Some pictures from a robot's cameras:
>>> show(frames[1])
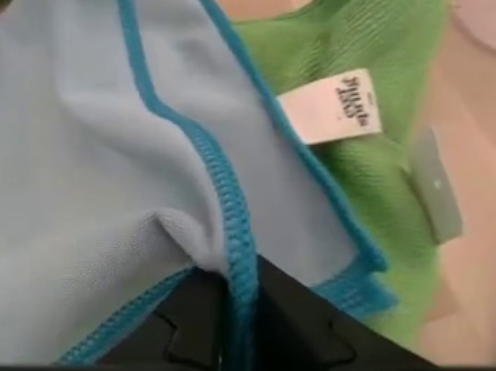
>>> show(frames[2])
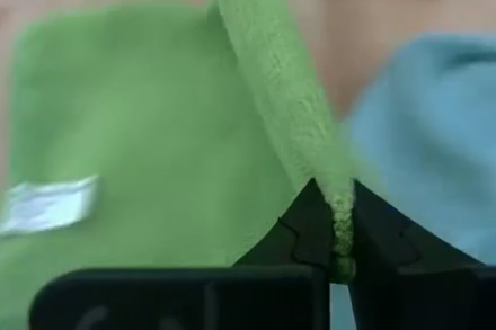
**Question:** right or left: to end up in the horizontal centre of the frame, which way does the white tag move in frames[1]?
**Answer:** Left

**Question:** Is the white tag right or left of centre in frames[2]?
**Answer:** Left

